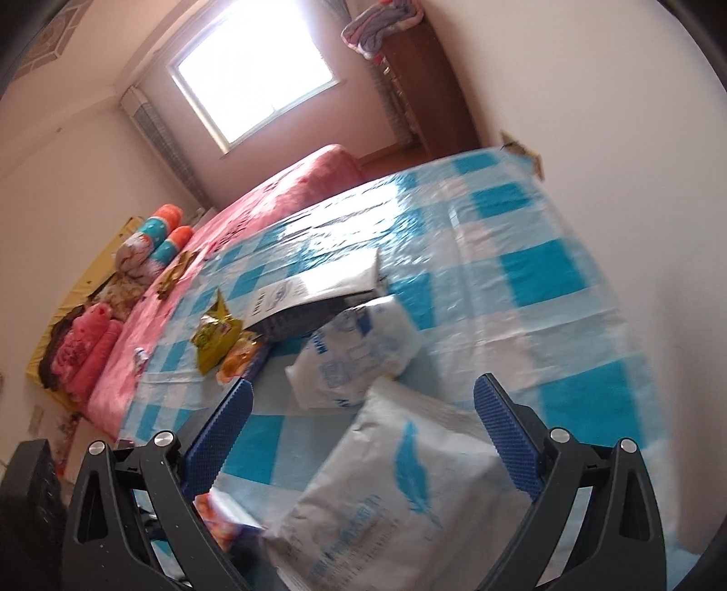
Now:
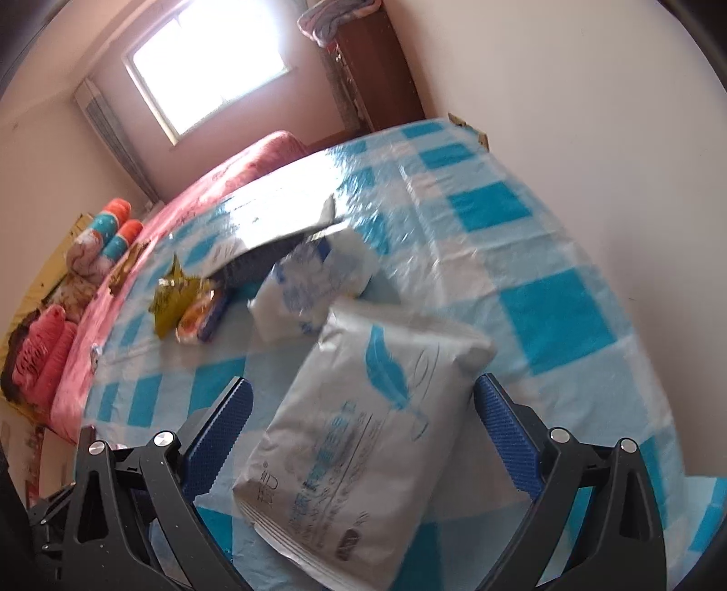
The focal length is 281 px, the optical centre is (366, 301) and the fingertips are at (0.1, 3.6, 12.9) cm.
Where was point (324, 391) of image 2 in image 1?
[353, 481]
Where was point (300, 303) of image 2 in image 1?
[339, 377]
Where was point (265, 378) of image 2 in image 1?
[301, 442]
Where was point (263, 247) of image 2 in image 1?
[305, 306]
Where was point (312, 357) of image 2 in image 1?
[346, 442]
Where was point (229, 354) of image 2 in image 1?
[268, 409]
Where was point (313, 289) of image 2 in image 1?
[352, 365]
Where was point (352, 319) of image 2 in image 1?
[388, 411]
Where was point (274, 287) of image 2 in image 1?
[313, 357]
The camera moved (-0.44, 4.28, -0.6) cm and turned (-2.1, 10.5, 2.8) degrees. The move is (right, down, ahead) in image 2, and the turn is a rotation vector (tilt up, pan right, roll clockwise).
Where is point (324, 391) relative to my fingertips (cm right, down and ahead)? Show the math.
In image 1: (353, 481)
Lens distortion: too large to triangulate
Estimated depth ~ 12.0 cm
Right of the camera ~ -1.9 cm
Down from the camera ~ 4.0 cm
From the fingertips = (right, down, depth) - fingertips = (-1.9, 4.0, 12.0) - (0.1, 3.6, 12.9) = (-2.0, 0.4, -0.9) cm
Is that point where the fingertips would close? yes
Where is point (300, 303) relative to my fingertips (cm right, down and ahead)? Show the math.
In image 1: (339, 377)
Lens distortion: small
Without the rotation = (339, 377) rotated by (2.1, -10.5, -2.8) degrees = (290, 371)
Shift in y = 371 - 303 = 68 px
Pixels from centre = 371 - 301 = 70 px
Depth = (focal length * move down - pixels from centre * move ahead) / shift = (281 * 4.28 - 70 * (-0.6)) / 68 = (1202.68 - (-42)) / 68 = 1244.68 / 68 = 18.3 cm
Right of the camera = (x - centre x) * depth / focal length = (300 - 366) * 18.3 / 281 = -4.3 cm
Down from the camera = (y - centre y) * depth / focal length = (303 - 301) * 18.3 / 281 = 0.1 cm
From the fingertips = (right, down, depth) - fingertips = (-4.3, 0.1, 18.3) - (0.1, 3.6, 12.9) = (-4.4, -3.5, 5.4) cm
Is that point where the fingertips would close? no
